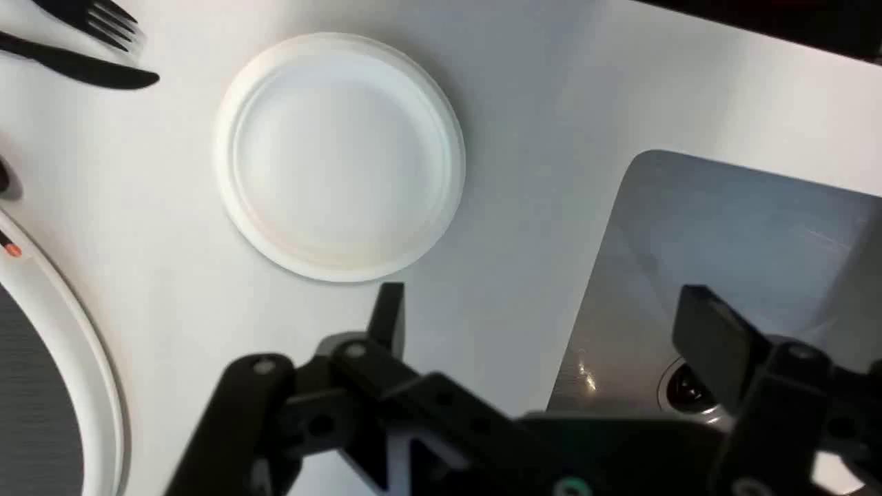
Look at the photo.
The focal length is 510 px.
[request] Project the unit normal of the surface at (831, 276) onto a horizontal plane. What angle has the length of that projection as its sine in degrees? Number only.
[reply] 5
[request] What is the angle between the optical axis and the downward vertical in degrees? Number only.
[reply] 19
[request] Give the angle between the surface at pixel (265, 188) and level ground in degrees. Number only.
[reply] 9
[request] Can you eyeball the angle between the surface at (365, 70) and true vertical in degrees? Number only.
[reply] 63
